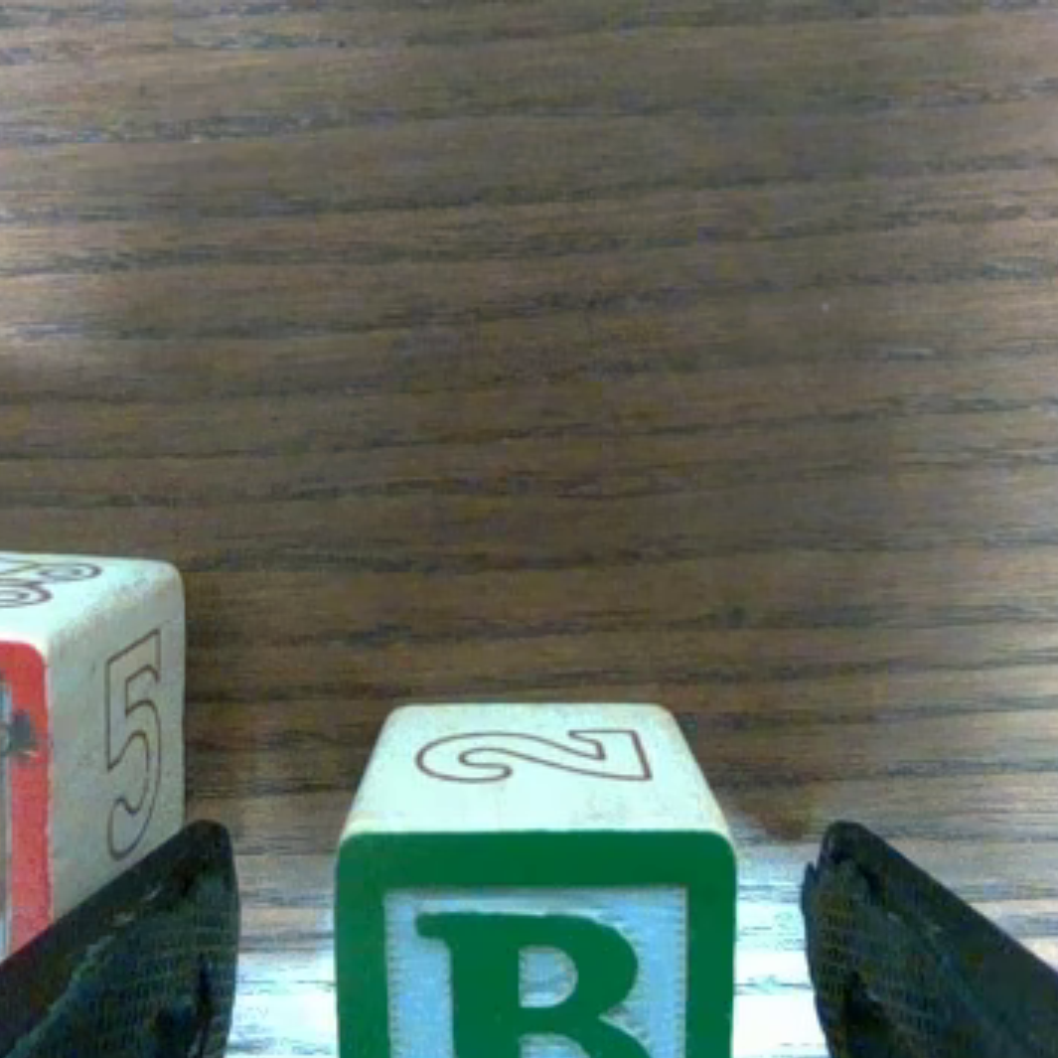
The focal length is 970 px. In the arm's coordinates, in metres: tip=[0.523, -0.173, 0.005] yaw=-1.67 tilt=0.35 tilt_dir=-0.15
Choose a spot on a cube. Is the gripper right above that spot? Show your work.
Cube: pixel (537, 868)
Going straight down, the gripper lands at: (503, 879)
Offset right in the image ≈ 0.002 m
Offset up in the image ≈ 0.013 m
Image right, in the arm's axes = (cos(yaw), sin(yaw)) = (cos(-1.67), sin(-1.67)) = (-0.099, -0.995)
Image up, in the arm's axes = (-sin(yaw), cos(yaw)) = (0.995, -0.099)
Move = offset right · image right + offset up · image up = 0.002 · (-0.099, -0.995) + 0.013 · (0.995, -0.099) = (0.013, -0.003) m
Goal = tip + move = (0.523, -0.173) + (0.013, -0.003) = (0.536, -0.176) m
Distance to move = √(0.013² + (-0.003)²) = 0.013 m
Lined up (within 0.02 m)? 0.013 < 0.02, so yes
